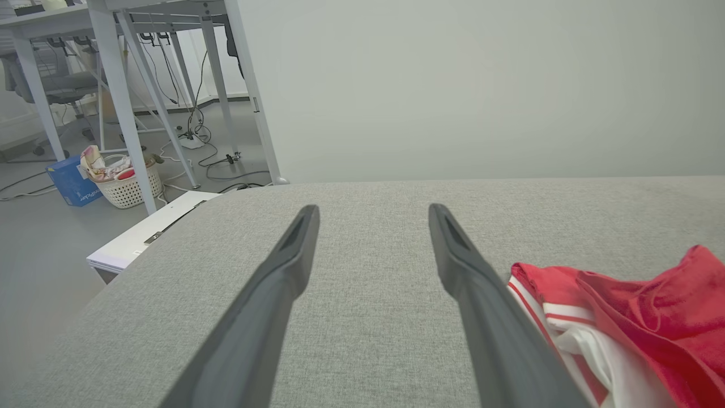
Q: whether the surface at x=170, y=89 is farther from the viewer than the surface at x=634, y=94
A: Yes.
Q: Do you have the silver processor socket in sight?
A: No.
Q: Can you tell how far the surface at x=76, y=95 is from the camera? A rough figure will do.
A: 1835 mm.
